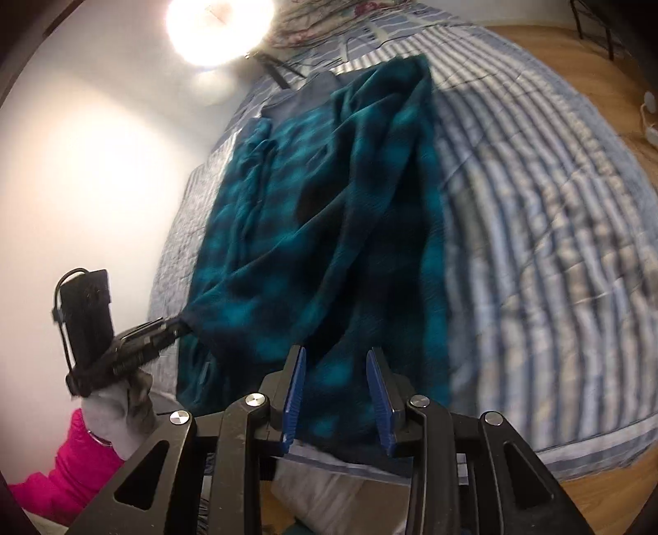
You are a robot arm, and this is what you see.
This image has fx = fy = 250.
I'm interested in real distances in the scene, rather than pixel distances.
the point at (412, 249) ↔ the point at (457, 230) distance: 4.7 cm.
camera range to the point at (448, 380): 16.0 cm.
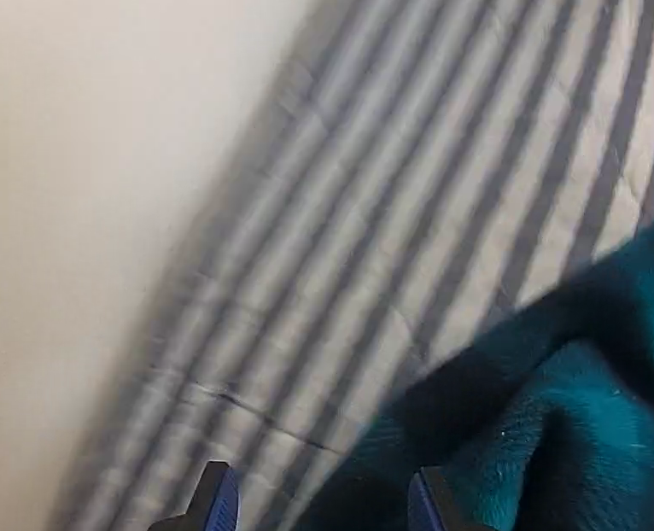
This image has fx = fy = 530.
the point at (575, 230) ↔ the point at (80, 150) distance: 25.1 cm.
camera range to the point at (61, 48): 23.6 cm.
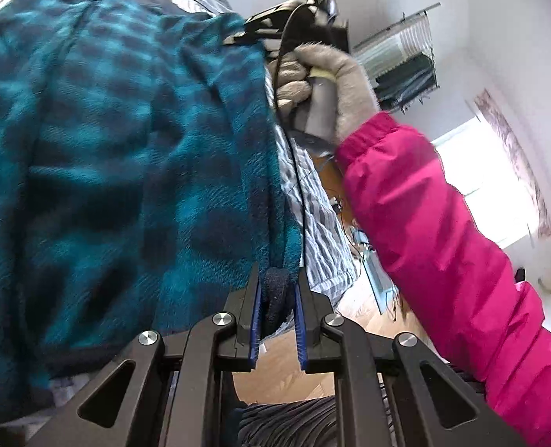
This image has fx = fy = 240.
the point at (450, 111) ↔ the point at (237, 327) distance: 354.3 cm.
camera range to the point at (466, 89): 205.9 cm.
